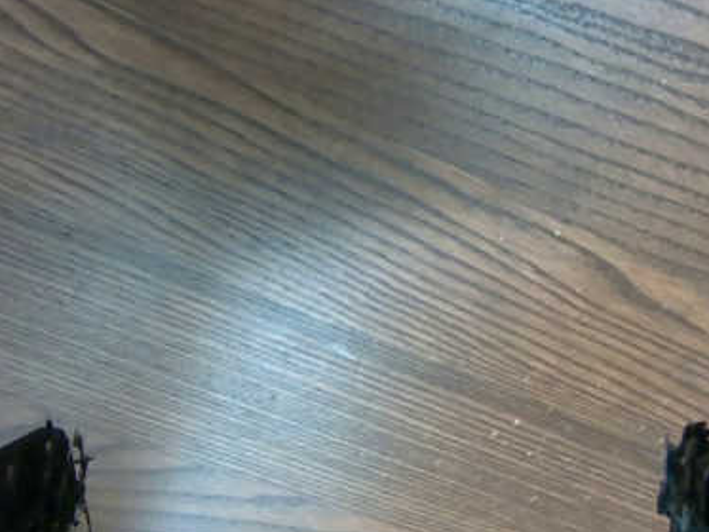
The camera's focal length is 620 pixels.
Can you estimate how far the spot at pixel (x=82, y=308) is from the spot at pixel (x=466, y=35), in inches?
6.5
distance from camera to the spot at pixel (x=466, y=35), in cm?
17.9
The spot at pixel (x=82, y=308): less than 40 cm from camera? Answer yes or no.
yes
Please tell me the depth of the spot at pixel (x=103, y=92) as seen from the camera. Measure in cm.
19.0
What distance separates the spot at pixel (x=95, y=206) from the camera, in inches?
8.2
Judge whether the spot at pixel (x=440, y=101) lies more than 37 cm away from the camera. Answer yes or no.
no
